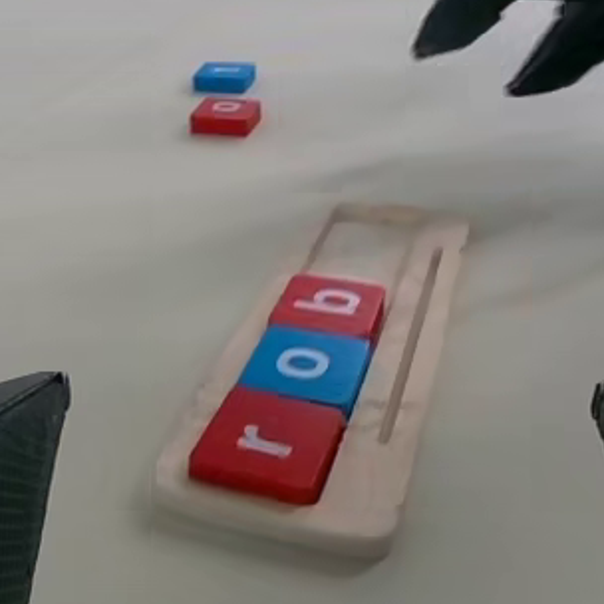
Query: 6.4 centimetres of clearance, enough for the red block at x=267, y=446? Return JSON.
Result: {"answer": true}
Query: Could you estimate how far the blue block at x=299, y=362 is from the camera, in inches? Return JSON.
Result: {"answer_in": 8.1}
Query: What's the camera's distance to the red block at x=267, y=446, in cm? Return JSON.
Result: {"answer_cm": 18.0}
